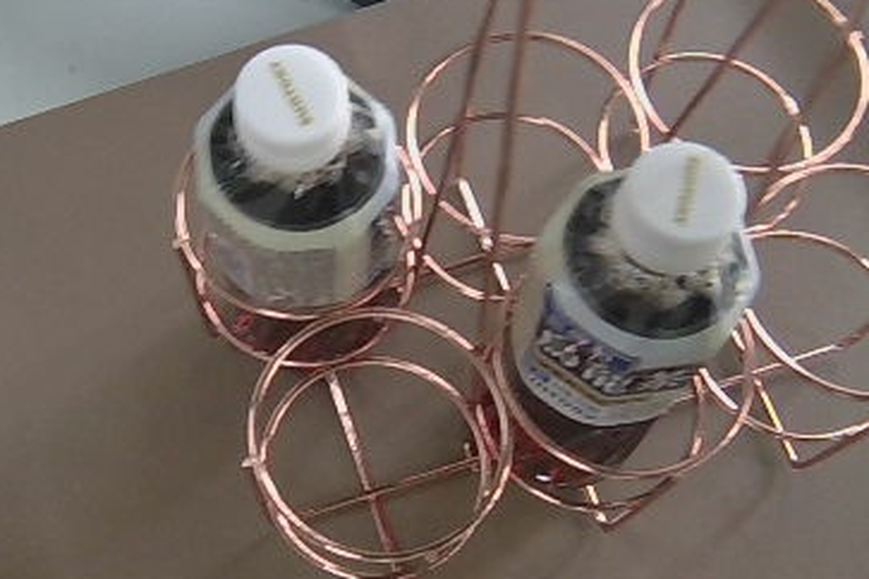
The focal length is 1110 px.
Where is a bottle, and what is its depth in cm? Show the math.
Pixel: (637, 285)
Edge pixels: (546, 228), (713, 357)
Span in the image = sqrt((713 - 546)^2 + (357 - 228)^2) = 211 px
Actual span ≈ 5.9 cm
Depth = focal length * actual span / span in the image = 1110 * 5.9 / 211 = 31.0 cm
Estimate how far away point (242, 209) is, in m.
0.36
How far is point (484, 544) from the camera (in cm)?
47.4
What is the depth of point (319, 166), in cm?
34.1
